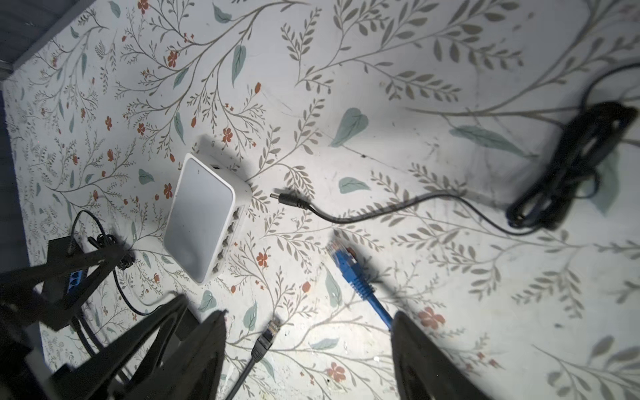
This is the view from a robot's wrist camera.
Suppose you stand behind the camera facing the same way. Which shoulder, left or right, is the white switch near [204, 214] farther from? right
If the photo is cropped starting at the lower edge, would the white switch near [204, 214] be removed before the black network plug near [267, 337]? no
